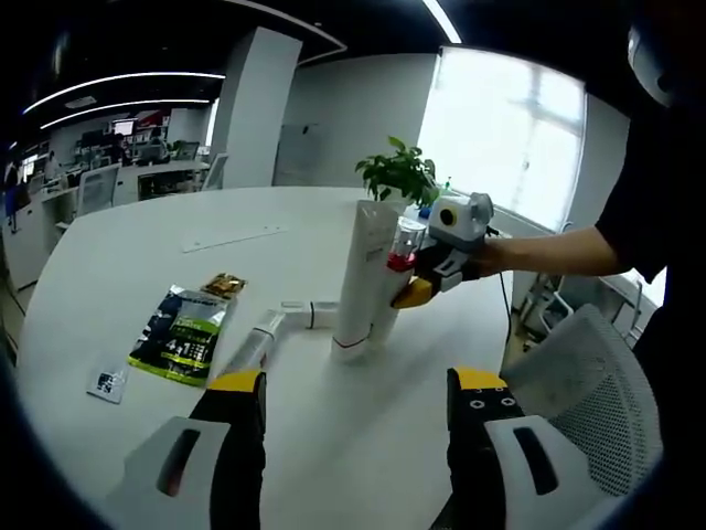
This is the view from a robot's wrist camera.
Along the camera's viewing axis, pixel (317, 116) is 292 cm out.
The estimated distance from pixel (461, 120) to pixel (236, 261) is 257 cm.
Pixel (413, 117) appears at a camera distance of 223 cm.
